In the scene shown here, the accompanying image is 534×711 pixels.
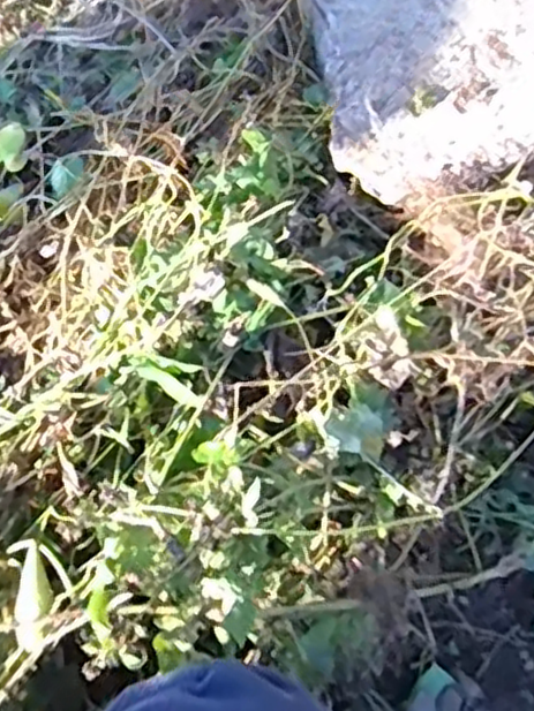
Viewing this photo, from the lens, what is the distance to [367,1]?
890 mm

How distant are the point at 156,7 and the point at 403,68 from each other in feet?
1.053

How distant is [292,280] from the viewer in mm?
761

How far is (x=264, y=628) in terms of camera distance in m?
0.699

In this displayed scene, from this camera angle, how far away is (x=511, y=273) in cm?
72.5

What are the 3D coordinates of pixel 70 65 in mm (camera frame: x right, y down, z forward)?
(-240, -355, 926)

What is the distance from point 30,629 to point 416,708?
347mm

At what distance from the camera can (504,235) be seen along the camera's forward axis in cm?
75.7

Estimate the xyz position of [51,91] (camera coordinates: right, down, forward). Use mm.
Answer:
(-259, -316, 911)

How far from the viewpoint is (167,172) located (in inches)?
30.41

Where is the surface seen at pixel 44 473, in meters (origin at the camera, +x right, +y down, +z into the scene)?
(-0.206, 0.105, 0.755)

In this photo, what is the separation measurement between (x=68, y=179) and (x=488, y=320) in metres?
0.467

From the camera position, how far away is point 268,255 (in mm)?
754

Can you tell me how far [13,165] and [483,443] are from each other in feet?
1.846

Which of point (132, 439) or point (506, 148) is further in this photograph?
point (506, 148)

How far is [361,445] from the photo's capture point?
615mm

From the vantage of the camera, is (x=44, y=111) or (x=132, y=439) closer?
(x=132, y=439)

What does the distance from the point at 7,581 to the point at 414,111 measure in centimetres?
60.1

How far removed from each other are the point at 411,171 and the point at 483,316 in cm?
19.7

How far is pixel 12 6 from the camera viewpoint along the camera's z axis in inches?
37.46
